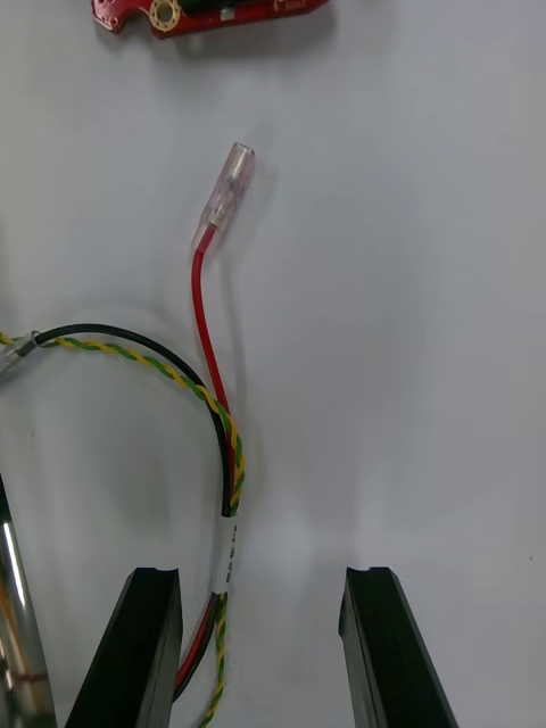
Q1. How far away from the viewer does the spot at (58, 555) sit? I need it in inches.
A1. 4.7 inches.

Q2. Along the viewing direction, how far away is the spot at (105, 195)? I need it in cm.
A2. Approximately 9.7 centimeters.

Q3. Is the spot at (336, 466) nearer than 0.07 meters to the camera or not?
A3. No.

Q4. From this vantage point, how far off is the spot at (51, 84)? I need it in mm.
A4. It's about 92 millimeters away.

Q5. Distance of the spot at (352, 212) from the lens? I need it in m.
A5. Estimated at 0.097 meters.

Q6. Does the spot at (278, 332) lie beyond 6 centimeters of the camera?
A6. Yes.

